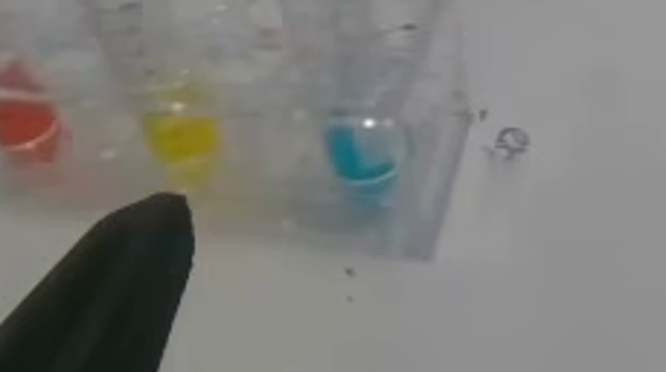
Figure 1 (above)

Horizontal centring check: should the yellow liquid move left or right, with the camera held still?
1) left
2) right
2

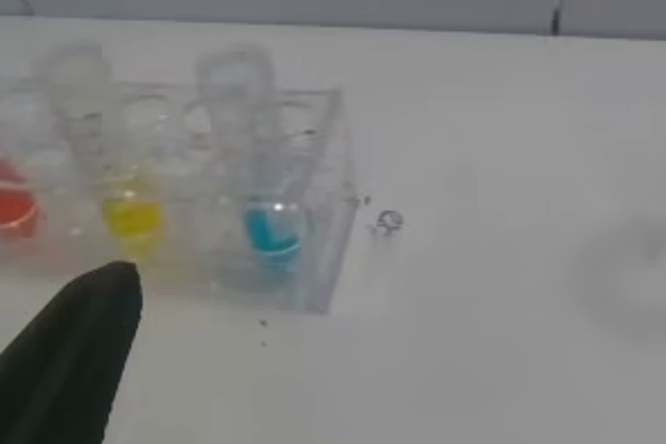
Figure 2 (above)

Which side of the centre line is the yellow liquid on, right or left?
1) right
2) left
2

